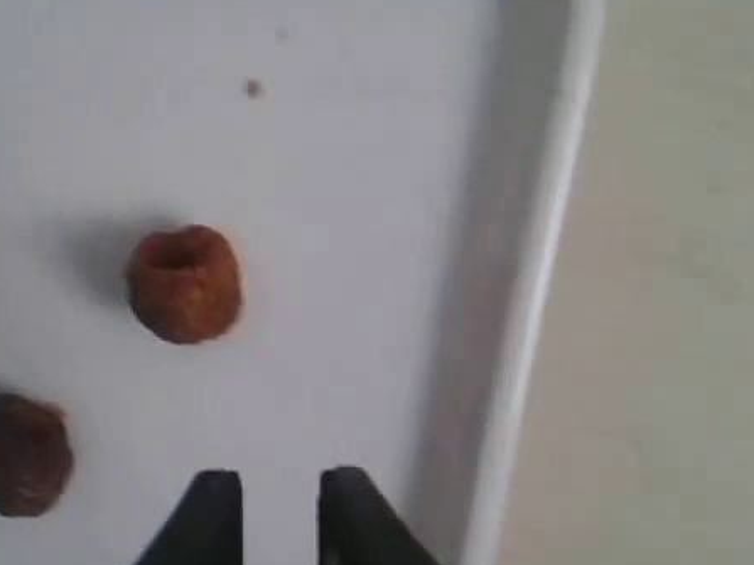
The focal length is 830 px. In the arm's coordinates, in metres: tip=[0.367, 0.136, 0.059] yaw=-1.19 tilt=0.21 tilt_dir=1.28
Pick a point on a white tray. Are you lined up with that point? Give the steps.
White tray: pixel (32, 88)
Spot straight below the gripper: (327, 375)
Offset right in the picture ≈ -0.072 m
Offset up in the picture ≈ 0.063 m
Picture right, in the arm's axes = (cos(yaw), sin(yaw)) = (cos(-1.19), sin(-1.19)) = (0.372, -0.928)
Picture up, in the arm's axes = (-sin(yaw), cos(yaw)) = (0.928, 0.372)
Move = offset right · picture right + offset up · picture up = -0.072 · (0.372, -0.928) + 0.063 · (0.928, 0.372) = (0.032, 0.090) m
New position = tip + move = (0.367, 0.136) + (0.032, 0.090) = (0.399, 0.226) m
Distance to move = √(0.032² + 0.090²) = 0.096 m
Lined up (within 0.02 m)? 0.096 ≥ 0.02, so no
